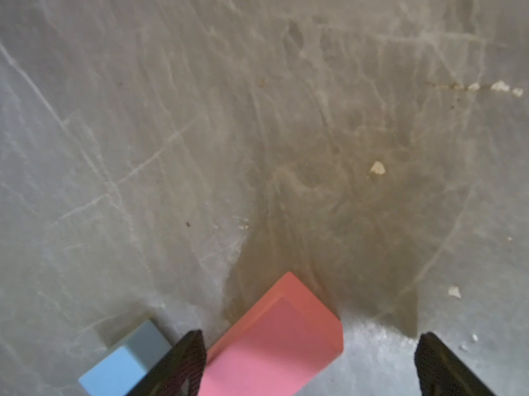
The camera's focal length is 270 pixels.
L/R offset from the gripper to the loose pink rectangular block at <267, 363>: Left: 1.3 cm.
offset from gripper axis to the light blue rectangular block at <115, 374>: Left: 7.2 cm, then down: 1.6 cm.
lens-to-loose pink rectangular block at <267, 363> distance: 9.5 cm.
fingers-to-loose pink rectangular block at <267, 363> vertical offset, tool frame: Down: 0.4 cm.
